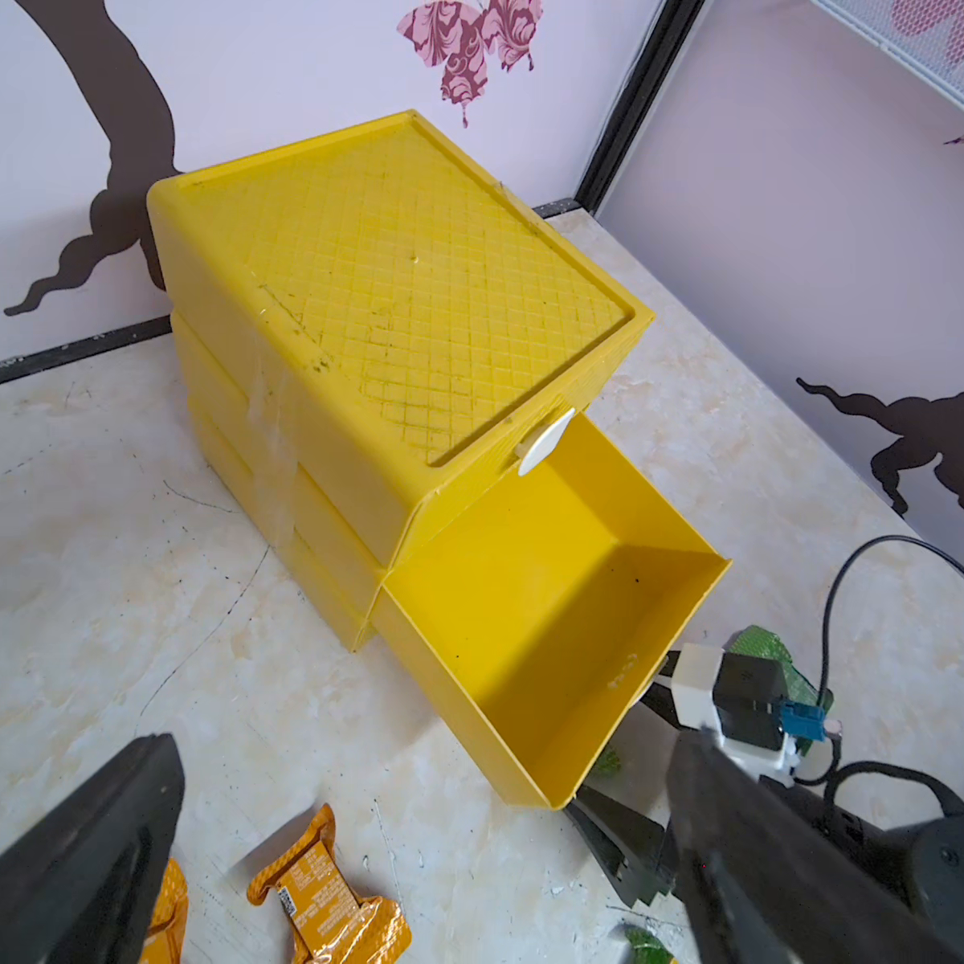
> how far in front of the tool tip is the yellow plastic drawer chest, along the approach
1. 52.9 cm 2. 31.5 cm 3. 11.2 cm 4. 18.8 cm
4
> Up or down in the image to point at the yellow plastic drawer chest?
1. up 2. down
1
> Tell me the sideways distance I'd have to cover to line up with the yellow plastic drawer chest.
Left 0.6 cm
